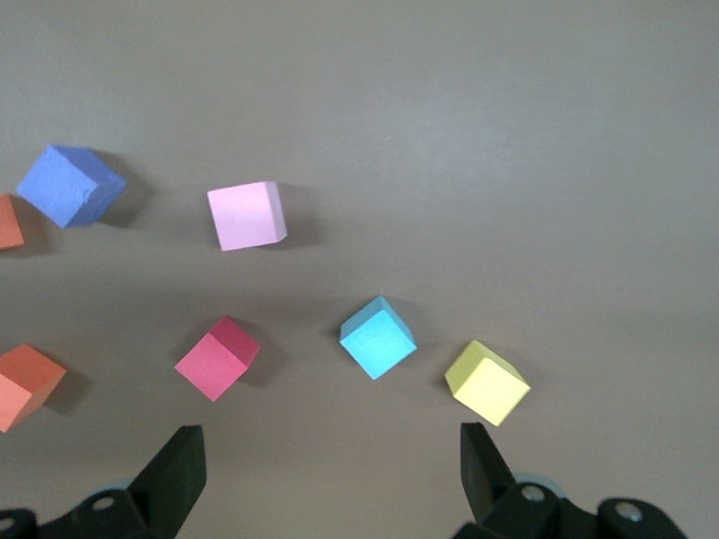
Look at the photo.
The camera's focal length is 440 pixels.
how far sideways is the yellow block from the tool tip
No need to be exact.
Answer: 15 cm to the right or so.
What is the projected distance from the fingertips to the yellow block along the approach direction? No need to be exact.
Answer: 31 cm.
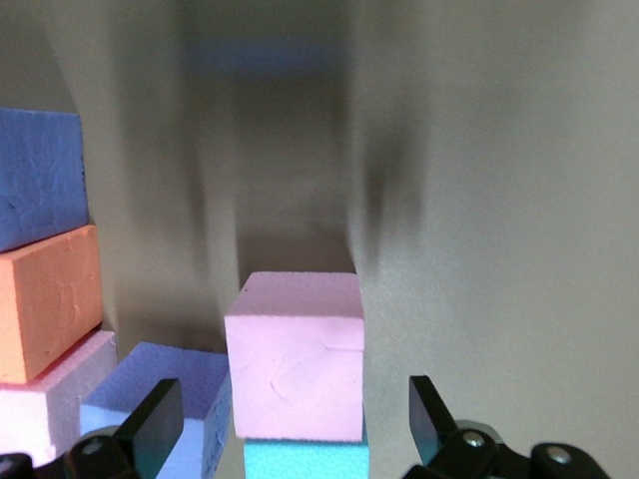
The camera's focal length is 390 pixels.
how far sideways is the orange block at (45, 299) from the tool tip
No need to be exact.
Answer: 12 cm to the left or so.
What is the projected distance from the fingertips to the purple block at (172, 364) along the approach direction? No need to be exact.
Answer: 5 cm.
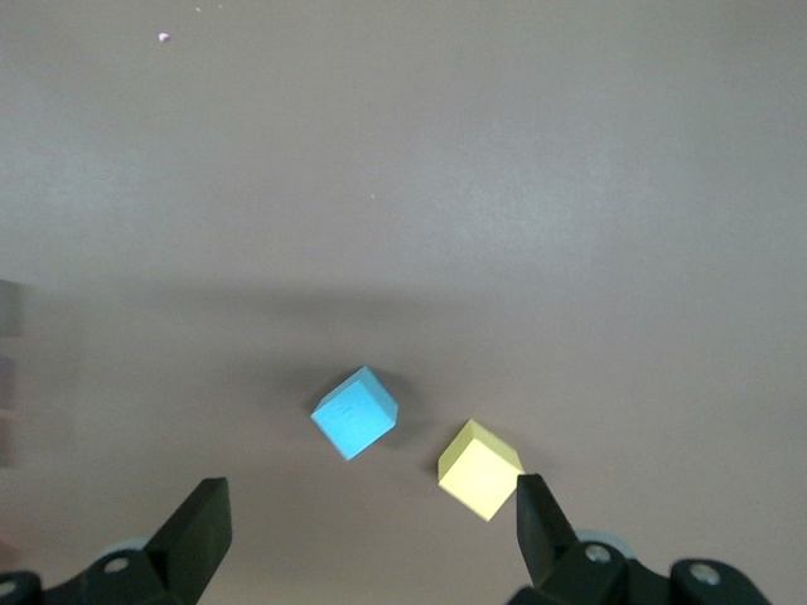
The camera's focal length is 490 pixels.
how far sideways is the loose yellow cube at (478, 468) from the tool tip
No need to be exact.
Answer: 8 cm to the right or so.
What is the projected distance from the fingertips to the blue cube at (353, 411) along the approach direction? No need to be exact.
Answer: 31 cm.
